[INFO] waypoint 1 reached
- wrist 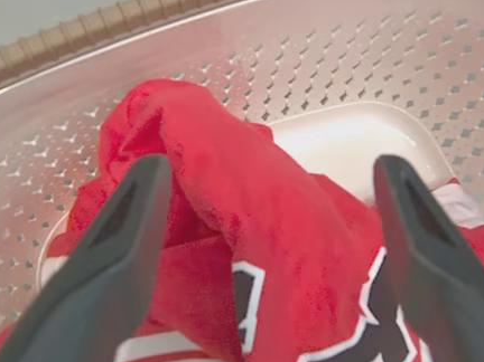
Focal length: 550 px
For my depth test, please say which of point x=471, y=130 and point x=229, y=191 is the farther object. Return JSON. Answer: {"answer": "point x=471, y=130"}
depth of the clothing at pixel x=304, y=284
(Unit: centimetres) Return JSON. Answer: {"answer_cm": 15.2}
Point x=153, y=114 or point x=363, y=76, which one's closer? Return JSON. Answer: {"answer": "point x=153, y=114"}
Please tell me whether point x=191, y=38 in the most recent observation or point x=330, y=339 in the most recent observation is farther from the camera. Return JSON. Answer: {"answer": "point x=191, y=38 in the most recent observation"}
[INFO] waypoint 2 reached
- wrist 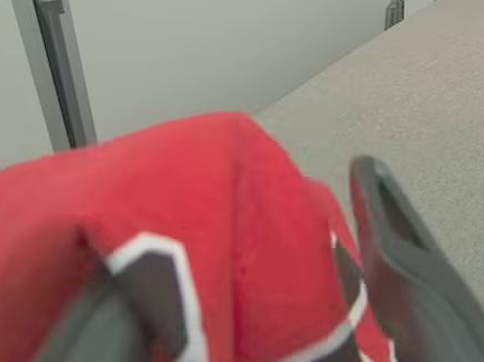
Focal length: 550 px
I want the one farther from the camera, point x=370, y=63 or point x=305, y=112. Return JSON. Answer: {"answer": "point x=370, y=63"}
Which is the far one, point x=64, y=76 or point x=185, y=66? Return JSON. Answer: {"answer": "point x=185, y=66"}
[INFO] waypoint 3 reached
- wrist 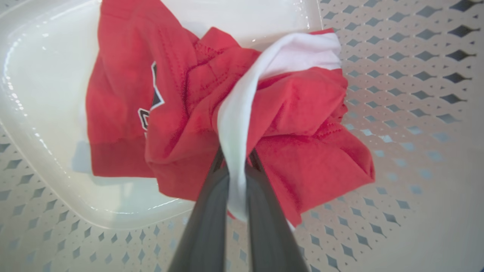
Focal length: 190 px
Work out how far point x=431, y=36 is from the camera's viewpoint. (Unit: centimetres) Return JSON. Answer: {"answer_cm": 9.8}
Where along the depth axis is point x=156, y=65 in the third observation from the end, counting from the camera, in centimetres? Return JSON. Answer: {"answer_cm": 21.3}
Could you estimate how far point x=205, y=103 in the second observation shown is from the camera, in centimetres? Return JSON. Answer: {"answer_cm": 98.2}
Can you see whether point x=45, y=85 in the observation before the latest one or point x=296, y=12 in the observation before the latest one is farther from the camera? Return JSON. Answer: {"answer": "point x=296, y=12 in the observation before the latest one"}
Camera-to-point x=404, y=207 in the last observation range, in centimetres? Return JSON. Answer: {"answer_cm": 11.6}
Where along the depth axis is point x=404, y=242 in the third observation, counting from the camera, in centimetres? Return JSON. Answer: {"answer_cm": 10.5}
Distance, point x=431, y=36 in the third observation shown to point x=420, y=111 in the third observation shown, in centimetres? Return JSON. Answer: {"answer_cm": 4.6}
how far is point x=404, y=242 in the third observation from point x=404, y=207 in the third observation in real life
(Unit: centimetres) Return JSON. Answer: {"answer_cm": 2.1}
